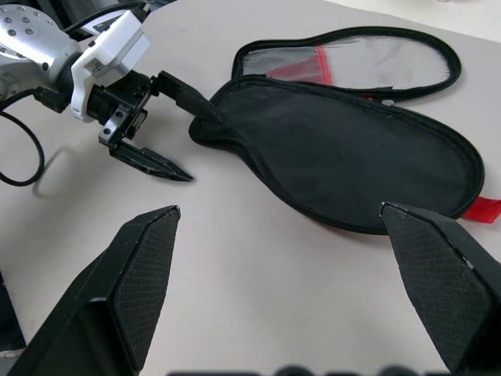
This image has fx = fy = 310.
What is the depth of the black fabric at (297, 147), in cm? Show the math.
True size ≈ 26.5 cm
Edges: (195, 119), (475, 197)
Size in the image = sqrt((475 - 195)^2 + (197 - 119)^2) = 291 px
Distance = focal length * true size / size in the image = 310 * 26.5 / 291 = 28.2 cm
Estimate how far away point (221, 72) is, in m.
0.400
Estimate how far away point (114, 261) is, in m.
0.067
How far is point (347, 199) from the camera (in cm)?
25.9
